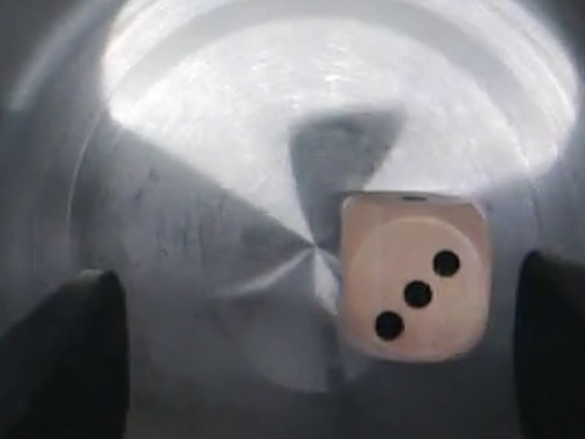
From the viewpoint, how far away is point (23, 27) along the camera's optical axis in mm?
172

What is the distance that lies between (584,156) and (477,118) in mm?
24

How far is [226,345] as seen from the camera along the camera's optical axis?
0.200 metres

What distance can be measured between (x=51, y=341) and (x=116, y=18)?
11.0 centimetres

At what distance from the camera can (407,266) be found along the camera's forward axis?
16.6cm

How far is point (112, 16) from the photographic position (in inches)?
7.35

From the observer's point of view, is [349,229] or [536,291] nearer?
[536,291]

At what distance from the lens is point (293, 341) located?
19.9 centimetres

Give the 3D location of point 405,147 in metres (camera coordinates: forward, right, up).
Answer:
(0.192, 0.025, 0.016)

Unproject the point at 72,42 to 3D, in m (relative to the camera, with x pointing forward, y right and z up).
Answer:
(0.185, -0.048, 0.038)

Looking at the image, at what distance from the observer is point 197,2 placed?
18.9cm

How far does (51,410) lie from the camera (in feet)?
0.301

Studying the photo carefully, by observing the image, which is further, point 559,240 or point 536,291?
point 559,240

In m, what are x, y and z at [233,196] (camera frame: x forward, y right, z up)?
(0.196, -0.013, 0.005)

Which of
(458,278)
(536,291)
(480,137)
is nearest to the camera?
(536,291)

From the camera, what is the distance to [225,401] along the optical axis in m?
0.202

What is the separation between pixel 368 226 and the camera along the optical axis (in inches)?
6.59

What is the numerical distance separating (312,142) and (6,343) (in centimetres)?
10.9

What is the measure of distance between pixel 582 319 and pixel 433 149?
0.098 m

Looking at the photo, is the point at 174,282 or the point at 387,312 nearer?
the point at 387,312

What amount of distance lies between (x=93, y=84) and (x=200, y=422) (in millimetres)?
80

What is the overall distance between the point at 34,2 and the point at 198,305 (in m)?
0.076

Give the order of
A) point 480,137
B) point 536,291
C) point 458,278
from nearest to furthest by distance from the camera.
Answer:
point 536,291, point 458,278, point 480,137
